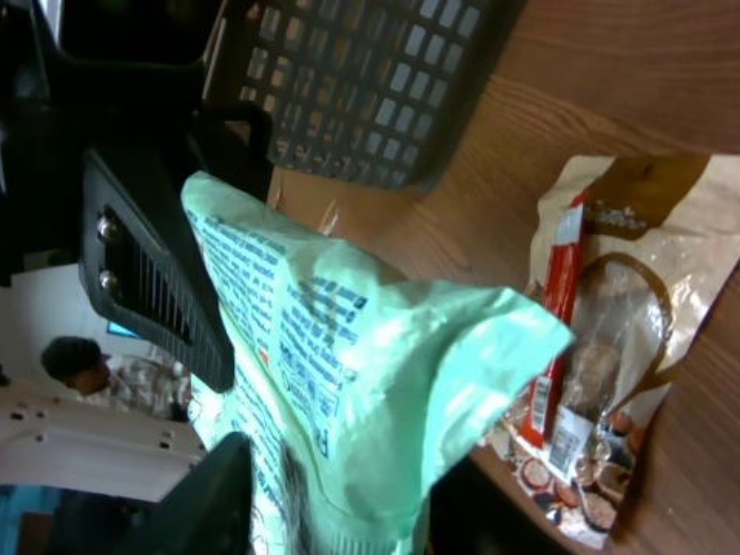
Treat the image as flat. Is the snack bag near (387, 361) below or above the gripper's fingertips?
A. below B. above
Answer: B. above
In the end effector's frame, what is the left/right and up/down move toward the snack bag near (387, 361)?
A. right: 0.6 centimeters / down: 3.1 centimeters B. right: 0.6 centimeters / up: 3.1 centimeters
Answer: B. right: 0.6 centimeters / up: 3.1 centimeters
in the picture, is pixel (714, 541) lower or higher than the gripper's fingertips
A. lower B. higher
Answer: A. lower
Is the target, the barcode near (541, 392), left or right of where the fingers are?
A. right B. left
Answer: A. right
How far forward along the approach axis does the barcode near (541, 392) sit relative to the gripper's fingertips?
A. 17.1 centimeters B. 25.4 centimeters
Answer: A. 17.1 centimeters
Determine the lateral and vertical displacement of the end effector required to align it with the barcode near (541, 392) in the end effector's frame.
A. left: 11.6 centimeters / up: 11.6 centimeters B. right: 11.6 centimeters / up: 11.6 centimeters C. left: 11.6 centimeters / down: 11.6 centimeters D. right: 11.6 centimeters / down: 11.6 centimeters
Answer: D. right: 11.6 centimeters / down: 11.6 centimeters
